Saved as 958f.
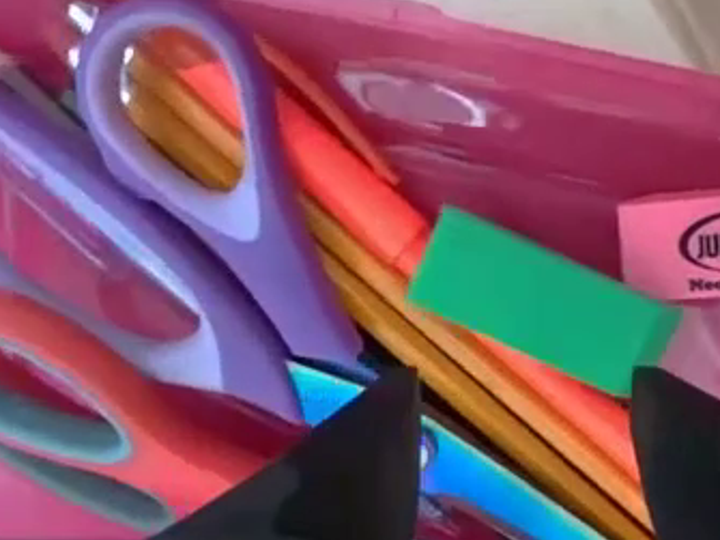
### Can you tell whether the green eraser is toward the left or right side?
right

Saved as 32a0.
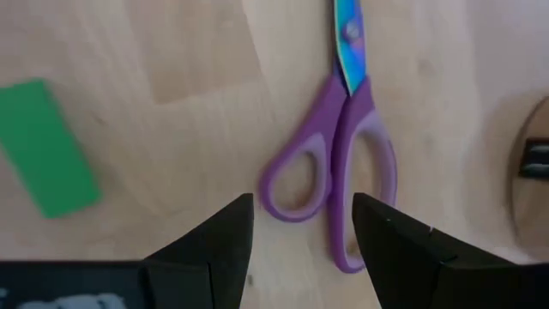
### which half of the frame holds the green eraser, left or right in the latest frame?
left

